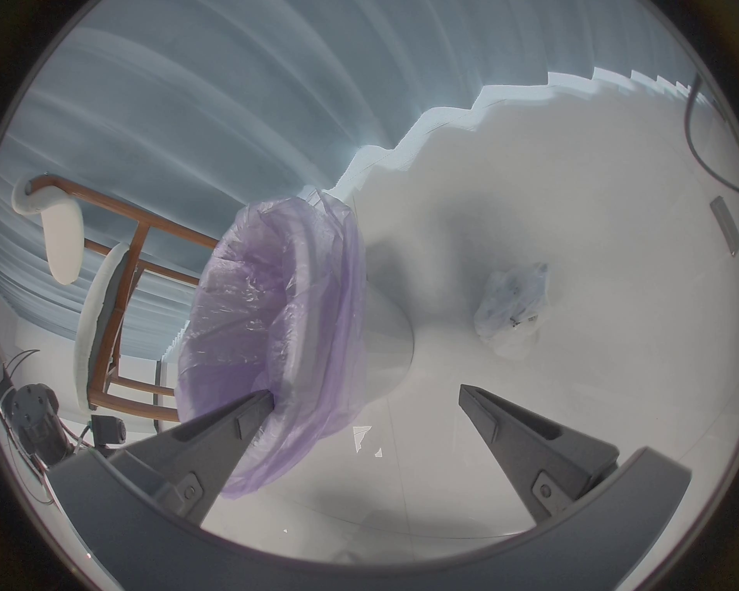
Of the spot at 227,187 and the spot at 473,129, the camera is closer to the spot at 473,129.
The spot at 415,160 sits 0.40 m from the camera.
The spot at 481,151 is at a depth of 0.32 m.
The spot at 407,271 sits 0.34 m from the camera.
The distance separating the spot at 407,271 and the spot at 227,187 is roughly 0.50 m.
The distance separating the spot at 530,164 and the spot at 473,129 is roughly 0.17 m.
